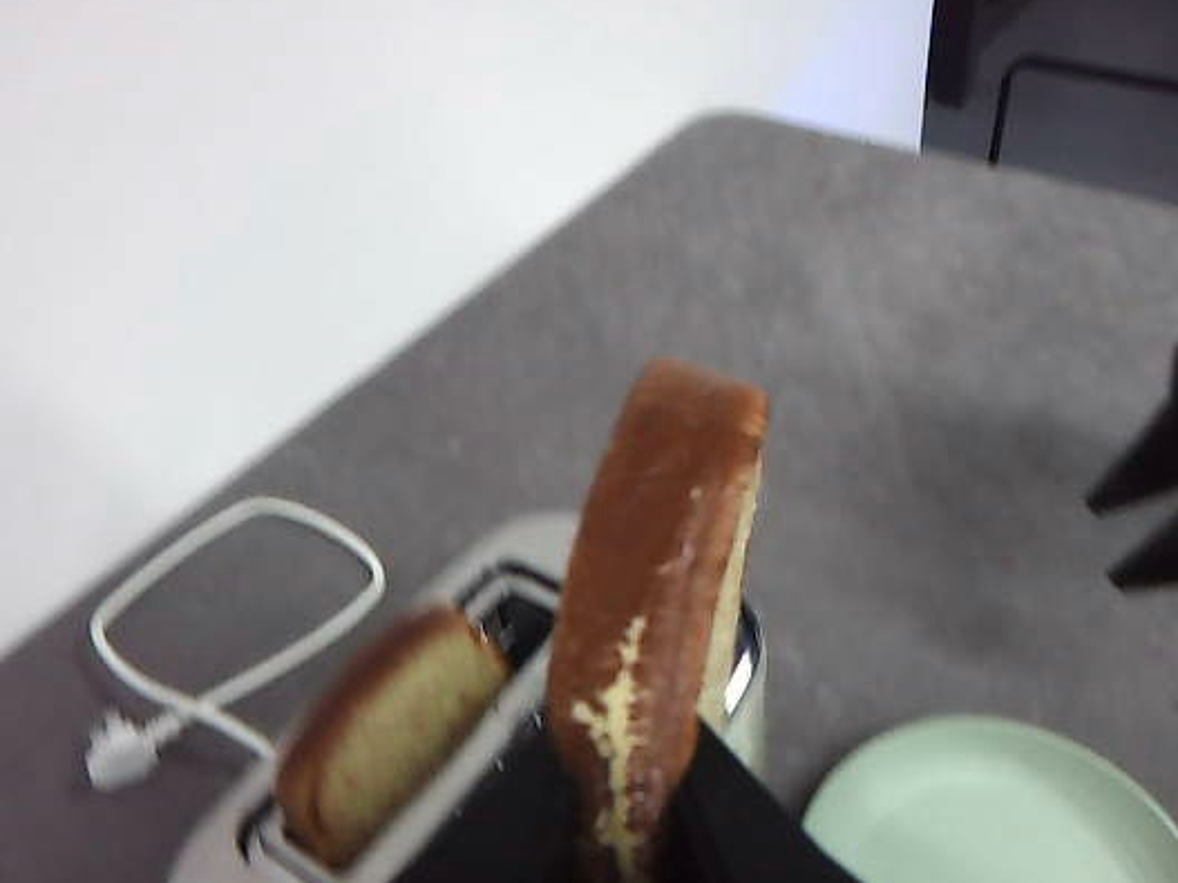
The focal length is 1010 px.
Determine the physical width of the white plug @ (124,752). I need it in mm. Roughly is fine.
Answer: It measures about 41 mm.
